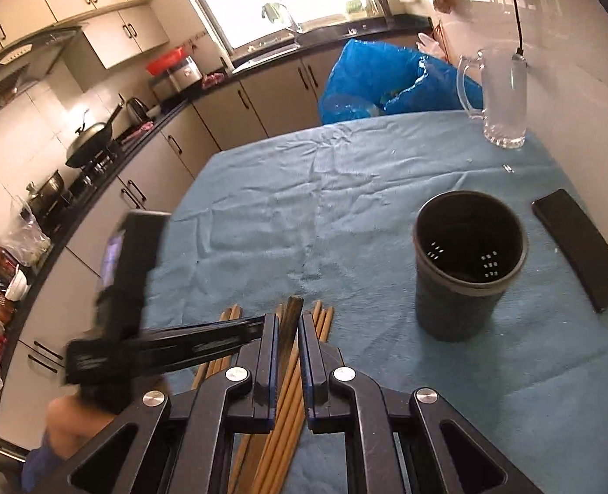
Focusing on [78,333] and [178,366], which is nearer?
[178,366]

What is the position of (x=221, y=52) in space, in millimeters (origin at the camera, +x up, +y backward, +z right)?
(1306, -1384, -520)

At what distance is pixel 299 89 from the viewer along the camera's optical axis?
1277mm

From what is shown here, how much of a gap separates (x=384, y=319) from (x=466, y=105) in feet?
1.231

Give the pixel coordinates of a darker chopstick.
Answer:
(291, 312)

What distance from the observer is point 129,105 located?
1363 millimetres

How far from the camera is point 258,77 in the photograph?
1.237m

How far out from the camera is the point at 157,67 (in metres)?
1.378

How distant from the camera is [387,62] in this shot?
0.592m

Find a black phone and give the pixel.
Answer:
[580,249]

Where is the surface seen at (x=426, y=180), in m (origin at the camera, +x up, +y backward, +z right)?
(0.090, -0.327, 0.167)

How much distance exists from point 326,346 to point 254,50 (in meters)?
2.094

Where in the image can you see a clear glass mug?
[499, 98]

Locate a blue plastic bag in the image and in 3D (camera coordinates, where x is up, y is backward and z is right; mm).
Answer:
(377, 81), at (468, -635, 215)

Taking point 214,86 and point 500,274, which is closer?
point 500,274

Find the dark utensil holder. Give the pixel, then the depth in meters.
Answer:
(466, 264), 0.214 meters

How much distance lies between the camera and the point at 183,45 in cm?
147.3

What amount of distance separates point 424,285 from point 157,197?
1275mm

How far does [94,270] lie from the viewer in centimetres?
79.1

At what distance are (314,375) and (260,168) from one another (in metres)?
0.457

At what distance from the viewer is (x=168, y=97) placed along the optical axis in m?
1.316

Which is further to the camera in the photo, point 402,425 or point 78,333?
point 78,333
